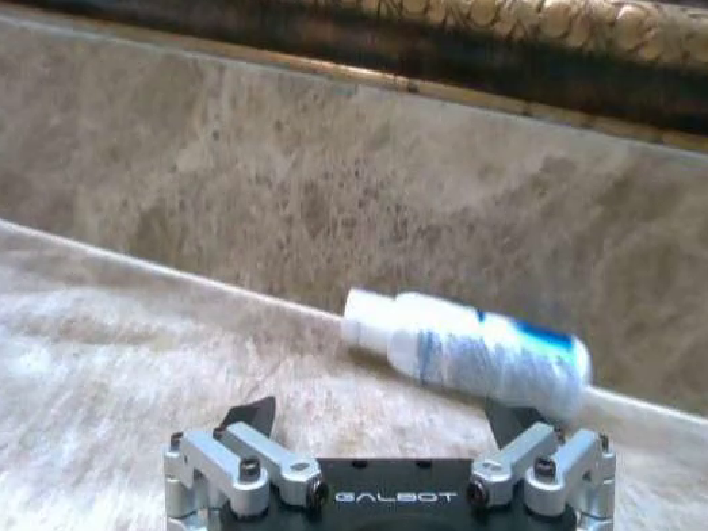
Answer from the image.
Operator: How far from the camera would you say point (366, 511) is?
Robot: 11.5 centimeters.
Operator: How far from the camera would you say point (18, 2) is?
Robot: 32.7 centimeters.
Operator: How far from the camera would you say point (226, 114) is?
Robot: 30.8 centimeters.
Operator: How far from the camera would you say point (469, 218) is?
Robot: 28.8 centimeters.
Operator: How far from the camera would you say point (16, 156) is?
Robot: 35.1 centimeters.
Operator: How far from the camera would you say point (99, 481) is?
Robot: 17.7 centimeters.
